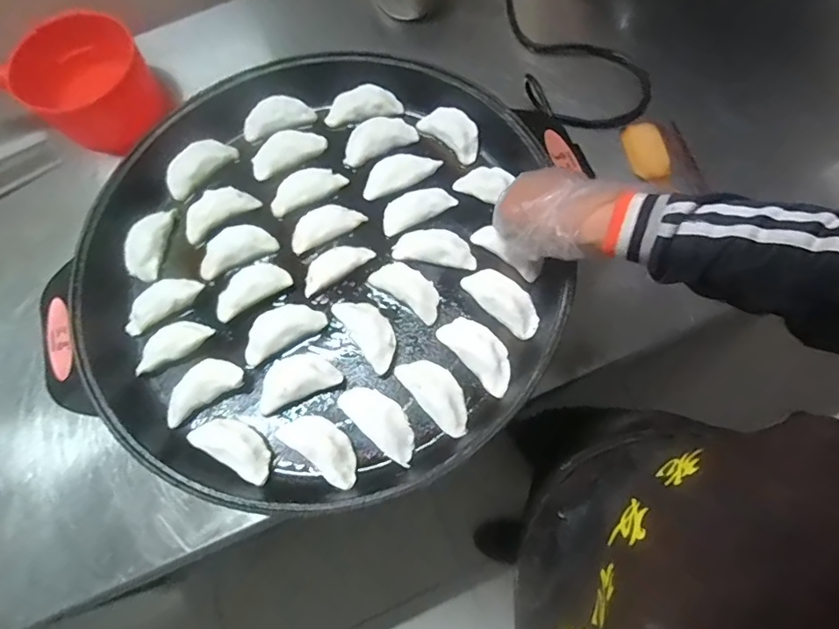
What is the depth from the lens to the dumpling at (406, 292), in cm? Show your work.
Edges: (372, 272), (436, 318)
Real size across the line of sight ≈ 9.0 cm
Size in pixels = sqrt((436 - 372)^2 + (318 - 272)^2) = 79 px
Focal length ≈ 490 px
Depth = focal length * real size / size in pixels = 490 * 9.0 / 79 = 55.8 cm
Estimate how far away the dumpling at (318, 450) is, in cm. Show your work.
Edges: (282, 425), (352, 486)
Real size across the line of sight ≈ 9.6 cm
Size in pixels = sqrt((352 - 282)^2 + (486 - 425)^2) = 93 px
Depth = focal length * real size / size in pixels = 490 * 9.6 / 93 = 50.6 cm
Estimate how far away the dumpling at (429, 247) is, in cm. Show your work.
Edges: (392, 248), (476, 260)
Real size across the line of sight ≈ 10.0 cm
Size in pixels = sqrt((476 - 392)^2 + (260 - 248)^2) = 85 px
Depth = focal length * real size / size in pixels = 490 * 10.0 / 85 = 57.6 cm
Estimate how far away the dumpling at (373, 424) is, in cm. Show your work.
Edges: (343, 392), (411, 459)
Real size across the line of sight ≈ 9.9 cm
Size in pixels = sqrt((411 - 343)^2 + (459 - 392)^2) = 95 px
Depth = focal length * real size / size in pixels = 490 * 9.9 / 95 = 51.1 cm
